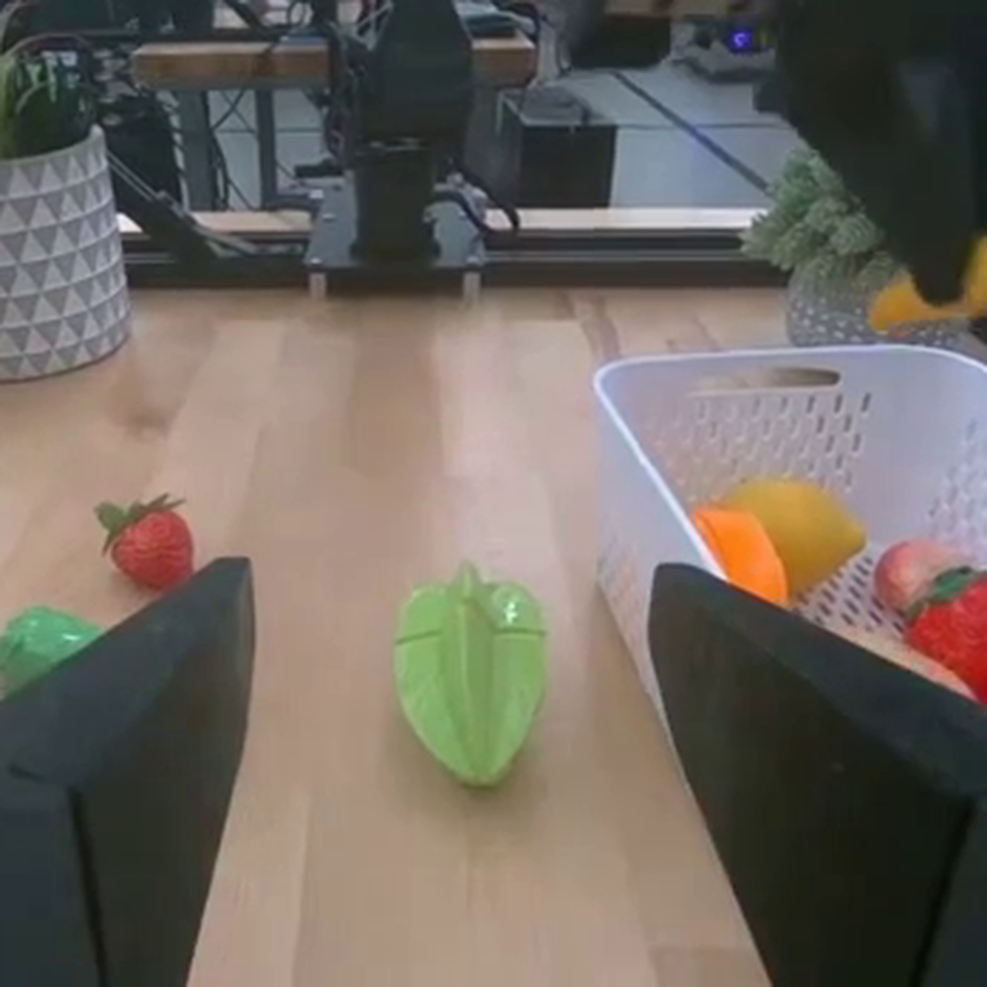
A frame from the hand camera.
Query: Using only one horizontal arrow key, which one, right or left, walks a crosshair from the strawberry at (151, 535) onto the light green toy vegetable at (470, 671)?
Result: right
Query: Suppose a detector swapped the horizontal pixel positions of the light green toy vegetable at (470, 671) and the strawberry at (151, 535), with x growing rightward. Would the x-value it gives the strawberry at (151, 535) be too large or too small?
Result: too large
